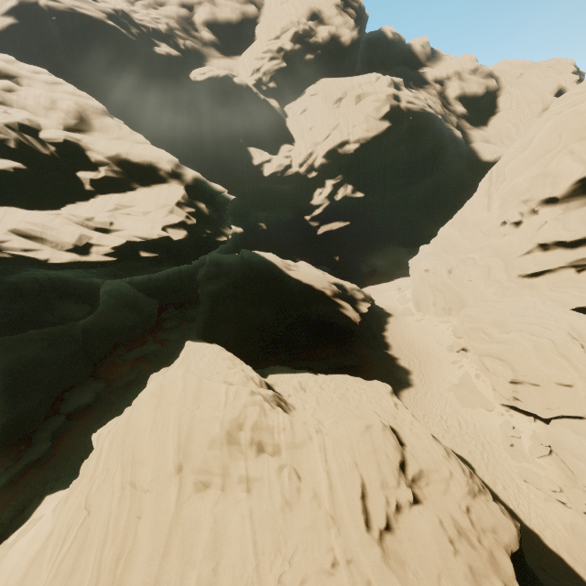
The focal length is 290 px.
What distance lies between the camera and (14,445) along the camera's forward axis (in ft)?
60.1

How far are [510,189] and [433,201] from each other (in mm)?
41244

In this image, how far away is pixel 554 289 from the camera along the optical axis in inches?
1015

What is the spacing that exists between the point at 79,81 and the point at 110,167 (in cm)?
5389

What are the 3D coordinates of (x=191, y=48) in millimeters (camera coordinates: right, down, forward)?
(-23417, -56687, 67812)

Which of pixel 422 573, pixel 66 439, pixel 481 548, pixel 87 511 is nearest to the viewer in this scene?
pixel 422 573

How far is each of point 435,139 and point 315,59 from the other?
33.1m

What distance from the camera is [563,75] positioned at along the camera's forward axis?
79688mm

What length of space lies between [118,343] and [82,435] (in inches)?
500

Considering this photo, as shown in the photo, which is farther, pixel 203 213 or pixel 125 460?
pixel 203 213

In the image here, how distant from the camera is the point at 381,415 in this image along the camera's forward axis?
1359 cm

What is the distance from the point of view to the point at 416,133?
60281 millimetres

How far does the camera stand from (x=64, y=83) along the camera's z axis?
23.5m

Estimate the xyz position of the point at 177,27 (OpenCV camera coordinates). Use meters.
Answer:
(-27.03, -62.07, 68.38)

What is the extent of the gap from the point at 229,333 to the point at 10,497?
1704cm

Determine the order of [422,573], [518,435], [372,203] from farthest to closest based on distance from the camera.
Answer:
[372,203]
[518,435]
[422,573]

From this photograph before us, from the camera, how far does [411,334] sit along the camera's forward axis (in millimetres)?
32969

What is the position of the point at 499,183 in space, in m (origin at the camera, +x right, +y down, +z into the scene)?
(22.88, -12.13, 32.47)

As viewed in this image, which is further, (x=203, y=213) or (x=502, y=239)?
(x=502, y=239)

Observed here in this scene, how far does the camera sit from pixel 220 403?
1162cm

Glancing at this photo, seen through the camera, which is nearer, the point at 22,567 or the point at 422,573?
the point at 422,573

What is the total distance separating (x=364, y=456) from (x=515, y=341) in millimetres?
17081

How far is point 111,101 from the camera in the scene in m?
57.7
